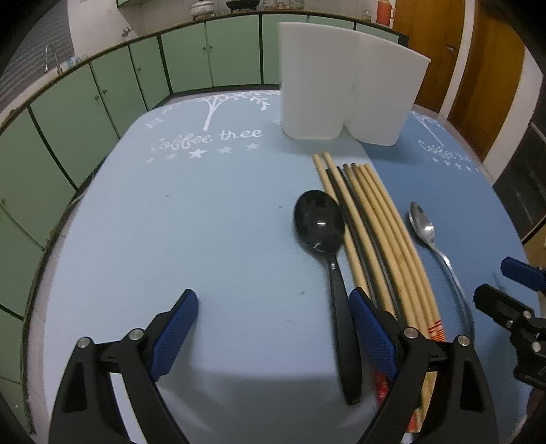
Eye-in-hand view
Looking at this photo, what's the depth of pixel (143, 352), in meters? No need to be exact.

0.06

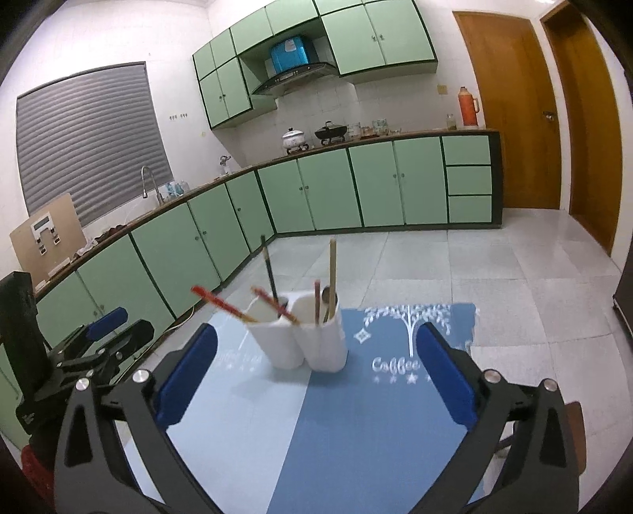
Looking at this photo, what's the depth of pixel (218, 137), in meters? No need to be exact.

2.36

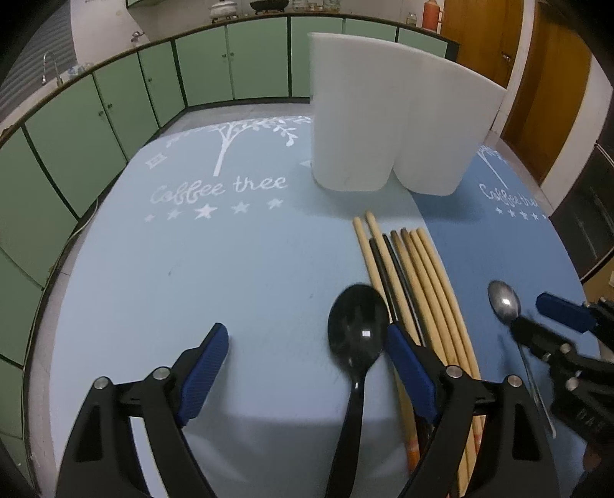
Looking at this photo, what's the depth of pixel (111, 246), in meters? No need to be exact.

0.15

